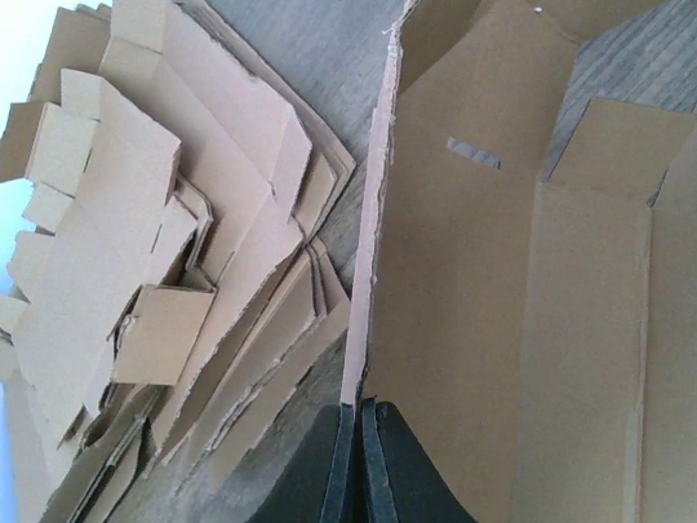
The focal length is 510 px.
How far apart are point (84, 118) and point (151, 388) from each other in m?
0.309

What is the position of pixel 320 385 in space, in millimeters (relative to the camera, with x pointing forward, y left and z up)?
(316, 17, -77)

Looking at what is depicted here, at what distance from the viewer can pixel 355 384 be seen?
9.0 cm

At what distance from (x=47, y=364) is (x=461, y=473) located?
1.689 ft

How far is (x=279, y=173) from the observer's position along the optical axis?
0.342m

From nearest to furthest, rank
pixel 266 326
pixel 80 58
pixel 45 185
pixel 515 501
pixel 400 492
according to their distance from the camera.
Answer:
pixel 400 492 → pixel 515 501 → pixel 266 326 → pixel 80 58 → pixel 45 185

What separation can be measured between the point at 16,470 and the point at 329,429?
0.660 m

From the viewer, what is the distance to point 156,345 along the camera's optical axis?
1.242ft

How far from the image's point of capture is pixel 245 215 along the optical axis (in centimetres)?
37.9

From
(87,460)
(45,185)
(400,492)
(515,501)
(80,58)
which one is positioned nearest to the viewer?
(400,492)

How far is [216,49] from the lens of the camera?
0.406 m

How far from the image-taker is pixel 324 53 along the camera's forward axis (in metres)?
0.362

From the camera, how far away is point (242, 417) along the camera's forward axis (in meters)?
0.326

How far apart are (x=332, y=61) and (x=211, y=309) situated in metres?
0.205

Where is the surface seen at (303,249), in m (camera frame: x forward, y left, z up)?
(0.331, 0.029, 0.008)

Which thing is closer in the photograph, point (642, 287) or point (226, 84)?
point (642, 287)

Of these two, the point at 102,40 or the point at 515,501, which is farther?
the point at 102,40

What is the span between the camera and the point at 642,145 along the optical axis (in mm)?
203

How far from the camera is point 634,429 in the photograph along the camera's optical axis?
184mm

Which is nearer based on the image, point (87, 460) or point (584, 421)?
point (584, 421)

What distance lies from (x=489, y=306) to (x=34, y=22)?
0.527 m

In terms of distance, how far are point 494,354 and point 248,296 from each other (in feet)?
0.715

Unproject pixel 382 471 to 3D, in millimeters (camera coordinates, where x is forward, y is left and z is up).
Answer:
(66, -4, -27)
